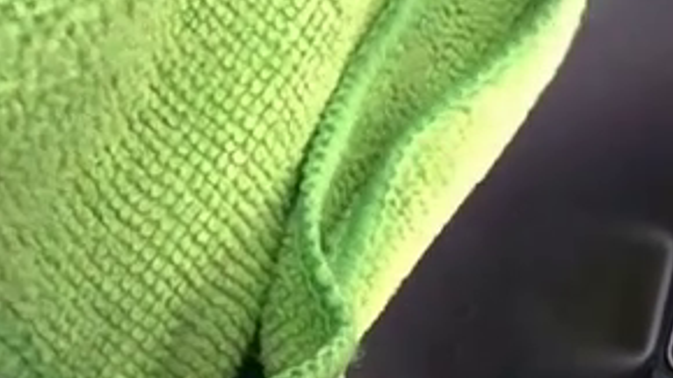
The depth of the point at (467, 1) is 5 inches.
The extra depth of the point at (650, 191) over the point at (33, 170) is 6 inches.
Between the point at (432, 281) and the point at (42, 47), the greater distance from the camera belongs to the point at (432, 281).
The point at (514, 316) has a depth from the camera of 7 inches.
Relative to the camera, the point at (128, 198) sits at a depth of 3 inches.
